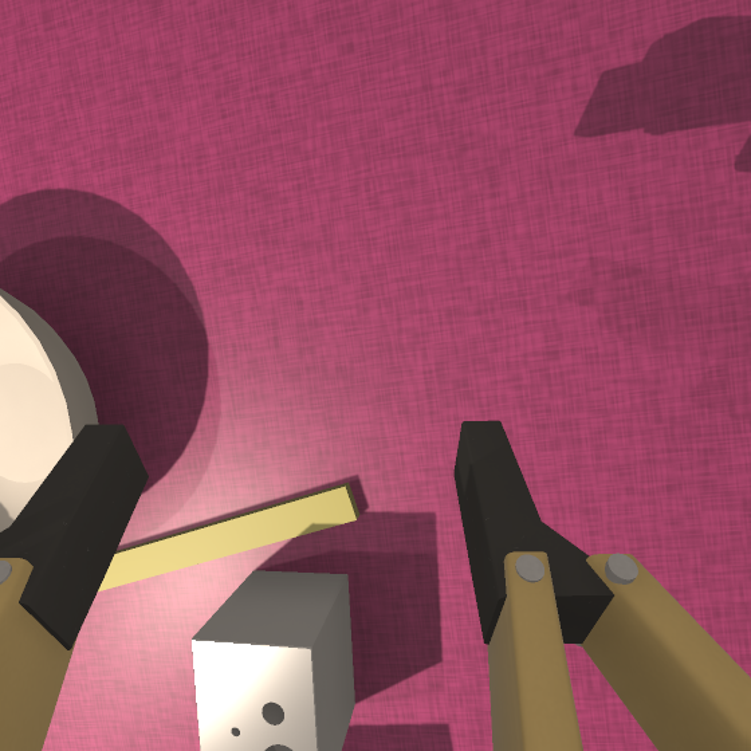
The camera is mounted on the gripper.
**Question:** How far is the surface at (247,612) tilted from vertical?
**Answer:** Roughly 0 degrees

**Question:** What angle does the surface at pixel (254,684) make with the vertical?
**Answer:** Roughly 90 degrees

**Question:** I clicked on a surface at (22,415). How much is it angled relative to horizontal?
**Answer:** Roughly 0 degrees

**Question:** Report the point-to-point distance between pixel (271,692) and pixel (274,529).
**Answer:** Roughly 8.4 centimetres

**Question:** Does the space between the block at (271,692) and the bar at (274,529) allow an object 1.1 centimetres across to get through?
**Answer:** Yes

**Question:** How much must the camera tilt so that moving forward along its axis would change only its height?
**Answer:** Roughly 11 degrees

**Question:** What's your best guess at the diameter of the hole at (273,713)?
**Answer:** Roughly 1.1 centimetres

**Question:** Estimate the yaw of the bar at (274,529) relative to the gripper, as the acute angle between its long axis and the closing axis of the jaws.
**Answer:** Roughly 19 degrees

